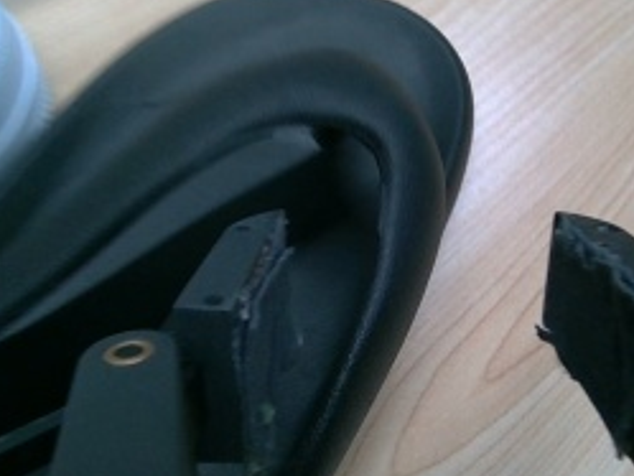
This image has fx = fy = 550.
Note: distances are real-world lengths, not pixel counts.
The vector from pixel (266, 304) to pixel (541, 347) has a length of 109 mm.
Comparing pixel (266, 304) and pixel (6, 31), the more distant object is pixel (6, 31).
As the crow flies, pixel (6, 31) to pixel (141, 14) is 51 mm.
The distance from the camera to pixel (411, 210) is 156 mm.
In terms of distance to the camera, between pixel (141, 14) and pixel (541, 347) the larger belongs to pixel (141, 14).
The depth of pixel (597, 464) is 147 mm.
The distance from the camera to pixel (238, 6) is 195 mm.
